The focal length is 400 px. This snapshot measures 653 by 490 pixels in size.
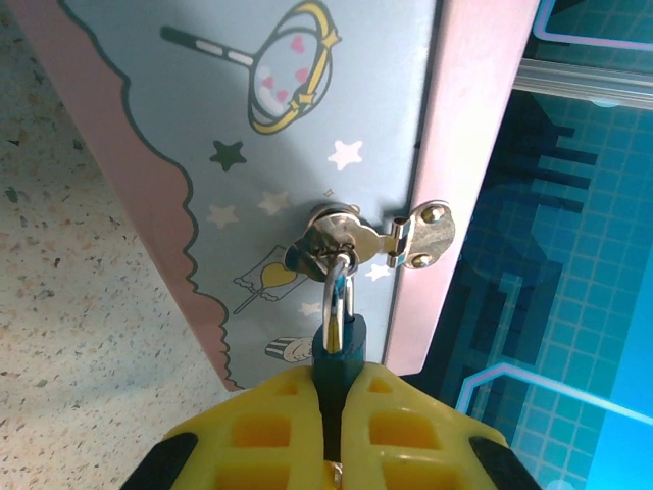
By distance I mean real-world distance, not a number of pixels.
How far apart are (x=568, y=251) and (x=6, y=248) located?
2.397ft

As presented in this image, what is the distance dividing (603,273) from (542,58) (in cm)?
37.3

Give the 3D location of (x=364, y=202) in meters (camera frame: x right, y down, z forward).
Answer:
(0.008, -0.009, 0.083)

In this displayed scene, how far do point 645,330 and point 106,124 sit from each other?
2.536ft

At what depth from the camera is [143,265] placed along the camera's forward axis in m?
0.18

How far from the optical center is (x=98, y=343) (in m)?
0.17

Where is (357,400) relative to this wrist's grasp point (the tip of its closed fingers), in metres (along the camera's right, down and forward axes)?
(0.005, -0.005, -0.019)

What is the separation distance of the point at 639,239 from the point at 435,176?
0.73m

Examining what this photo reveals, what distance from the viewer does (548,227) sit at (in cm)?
66.8

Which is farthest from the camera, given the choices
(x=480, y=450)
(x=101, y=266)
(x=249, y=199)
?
(x=101, y=266)

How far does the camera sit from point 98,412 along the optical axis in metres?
0.18

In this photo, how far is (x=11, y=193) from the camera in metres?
0.12

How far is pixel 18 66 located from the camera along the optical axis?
11.3 centimetres

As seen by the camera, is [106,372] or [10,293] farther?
[106,372]

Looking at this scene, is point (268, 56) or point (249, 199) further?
point (249, 199)

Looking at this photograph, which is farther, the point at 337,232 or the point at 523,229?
the point at 523,229

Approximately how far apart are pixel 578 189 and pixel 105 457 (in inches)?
29.07

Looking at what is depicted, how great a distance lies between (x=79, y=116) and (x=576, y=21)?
0.73 meters

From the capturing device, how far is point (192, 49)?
57 millimetres

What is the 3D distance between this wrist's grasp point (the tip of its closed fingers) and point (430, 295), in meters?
0.04

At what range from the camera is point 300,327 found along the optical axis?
0.384ft

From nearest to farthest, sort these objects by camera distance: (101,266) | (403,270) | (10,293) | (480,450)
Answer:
(480,450), (403,270), (10,293), (101,266)

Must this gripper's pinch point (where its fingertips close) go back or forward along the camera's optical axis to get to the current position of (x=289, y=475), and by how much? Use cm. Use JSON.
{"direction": "back", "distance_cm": 3.9}

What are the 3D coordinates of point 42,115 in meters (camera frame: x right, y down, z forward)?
(-0.088, -0.040, 0.122)

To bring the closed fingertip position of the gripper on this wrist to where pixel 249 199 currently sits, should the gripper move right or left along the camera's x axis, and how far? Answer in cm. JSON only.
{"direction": "left", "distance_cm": 1.7}

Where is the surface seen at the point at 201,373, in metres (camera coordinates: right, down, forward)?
(-0.081, 0.083, 0.256)

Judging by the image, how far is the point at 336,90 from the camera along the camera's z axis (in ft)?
0.21
